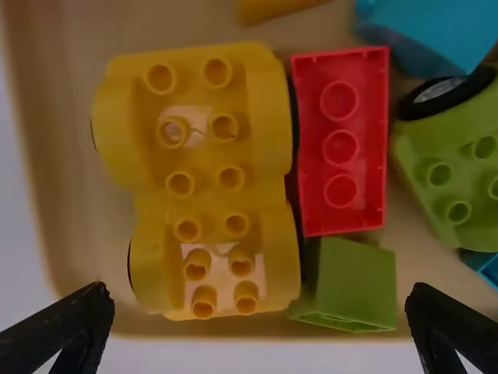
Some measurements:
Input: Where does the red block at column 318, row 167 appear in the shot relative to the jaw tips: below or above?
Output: above
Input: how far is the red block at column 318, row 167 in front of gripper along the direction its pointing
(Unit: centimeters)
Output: 3 cm
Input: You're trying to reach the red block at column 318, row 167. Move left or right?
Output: right
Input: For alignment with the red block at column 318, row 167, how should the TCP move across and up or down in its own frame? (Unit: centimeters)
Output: 2 cm right, 3 cm up
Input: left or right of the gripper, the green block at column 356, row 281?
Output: right
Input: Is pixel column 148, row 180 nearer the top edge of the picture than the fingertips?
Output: yes
